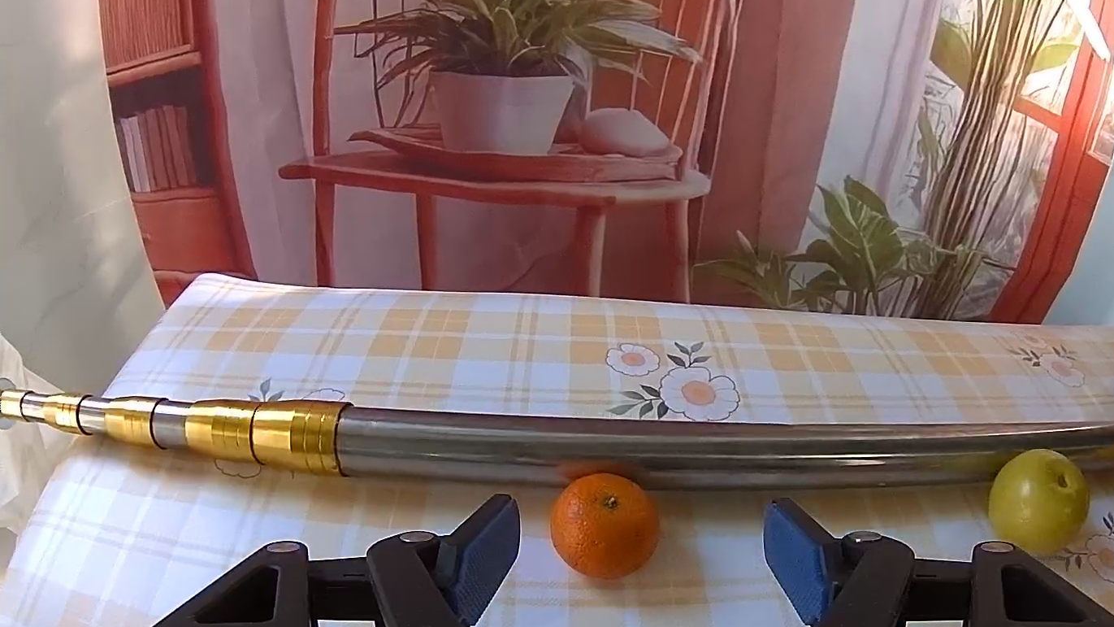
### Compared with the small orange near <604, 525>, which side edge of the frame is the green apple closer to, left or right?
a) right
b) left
a

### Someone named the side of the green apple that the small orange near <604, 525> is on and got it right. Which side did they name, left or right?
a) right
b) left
b

